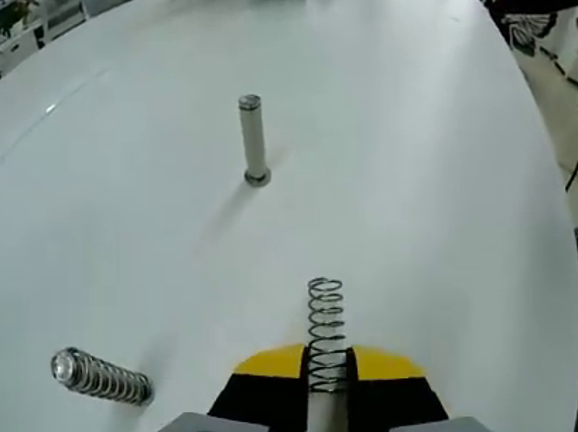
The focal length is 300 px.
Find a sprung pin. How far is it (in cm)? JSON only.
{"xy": [102, 379], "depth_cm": 6.7}
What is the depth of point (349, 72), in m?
0.294
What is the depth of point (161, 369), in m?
0.108
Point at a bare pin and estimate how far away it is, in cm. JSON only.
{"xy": [252, 140], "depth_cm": 15.8}
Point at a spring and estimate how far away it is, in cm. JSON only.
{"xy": [325, 325], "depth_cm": 13.3}
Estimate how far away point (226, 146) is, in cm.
20.4
